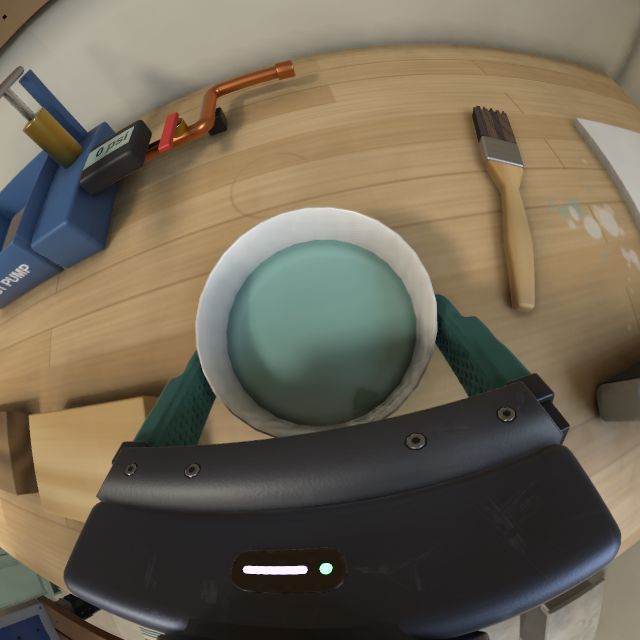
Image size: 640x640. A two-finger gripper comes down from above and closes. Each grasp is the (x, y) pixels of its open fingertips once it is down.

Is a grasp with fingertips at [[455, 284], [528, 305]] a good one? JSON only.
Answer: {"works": false, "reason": "off_balance"}

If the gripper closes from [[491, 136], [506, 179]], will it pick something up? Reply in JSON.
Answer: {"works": false, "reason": "too_narrow"}

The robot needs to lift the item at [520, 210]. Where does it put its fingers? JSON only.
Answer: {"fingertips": [[459, 142], [535, 194]]}

